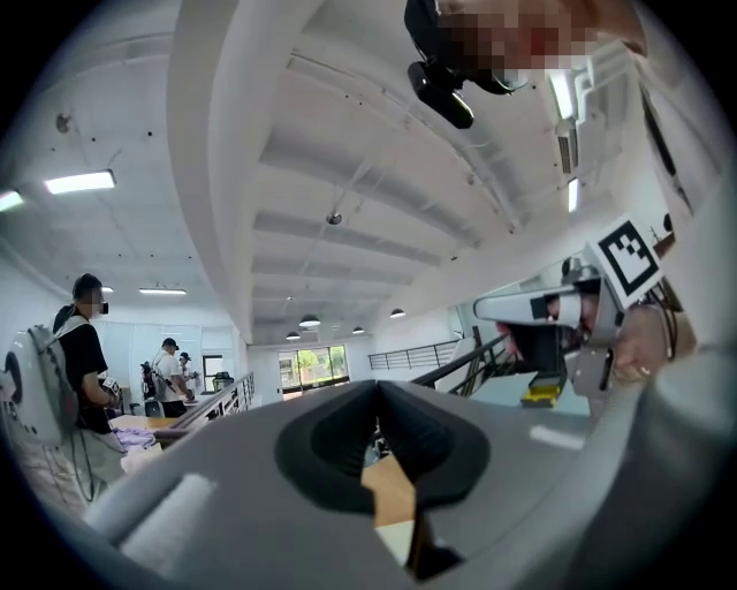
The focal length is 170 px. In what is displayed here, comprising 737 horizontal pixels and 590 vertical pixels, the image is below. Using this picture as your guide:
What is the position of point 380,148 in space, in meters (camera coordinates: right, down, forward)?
(0.088, -1.981, 1.931)

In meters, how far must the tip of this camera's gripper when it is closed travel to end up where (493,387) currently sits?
1.641

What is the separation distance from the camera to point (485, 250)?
515.1 centimetres

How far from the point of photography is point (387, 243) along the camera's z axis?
4.648m

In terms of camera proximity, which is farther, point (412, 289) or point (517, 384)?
point (412, 289)

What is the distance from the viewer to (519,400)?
2.660 feet

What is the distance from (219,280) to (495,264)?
6.632 meters

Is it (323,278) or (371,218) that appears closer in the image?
(371,218)

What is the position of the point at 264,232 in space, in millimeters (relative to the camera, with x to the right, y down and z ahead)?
(-2169, -1248, 3004)

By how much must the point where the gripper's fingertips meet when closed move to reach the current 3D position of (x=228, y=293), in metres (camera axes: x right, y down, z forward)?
(-1.901, -0.078, 1.773)

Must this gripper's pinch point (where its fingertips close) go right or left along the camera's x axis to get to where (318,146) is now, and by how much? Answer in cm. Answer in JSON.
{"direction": "left", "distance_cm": 73.0}

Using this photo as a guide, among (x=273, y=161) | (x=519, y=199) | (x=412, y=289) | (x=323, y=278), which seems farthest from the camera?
(x=412, y=289)

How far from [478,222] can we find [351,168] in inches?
147.63

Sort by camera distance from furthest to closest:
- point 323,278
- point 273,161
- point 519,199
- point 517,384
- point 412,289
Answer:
point 412,289 > point 323,278 > point 519,199 > point 273,161 > point 517,384

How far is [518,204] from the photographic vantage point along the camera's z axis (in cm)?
324.3

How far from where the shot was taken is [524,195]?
115.75 inches

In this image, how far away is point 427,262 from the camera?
564.2 cm

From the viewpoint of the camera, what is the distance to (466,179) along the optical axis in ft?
8.318

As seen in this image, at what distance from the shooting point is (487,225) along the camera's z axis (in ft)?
14.133

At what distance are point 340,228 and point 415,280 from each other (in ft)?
13.346

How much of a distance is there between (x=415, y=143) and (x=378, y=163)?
599mm

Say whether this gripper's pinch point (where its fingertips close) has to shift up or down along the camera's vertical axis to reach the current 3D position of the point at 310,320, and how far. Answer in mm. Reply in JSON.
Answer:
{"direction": "down", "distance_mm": 592}

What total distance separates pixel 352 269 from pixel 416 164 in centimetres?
360.6

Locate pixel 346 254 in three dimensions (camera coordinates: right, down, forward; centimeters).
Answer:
(-73.5, -108.3, 447.4)

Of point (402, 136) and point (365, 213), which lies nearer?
point (402, 136)

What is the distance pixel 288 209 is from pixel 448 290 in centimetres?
543.1

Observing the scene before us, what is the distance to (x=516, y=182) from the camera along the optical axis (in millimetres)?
2594
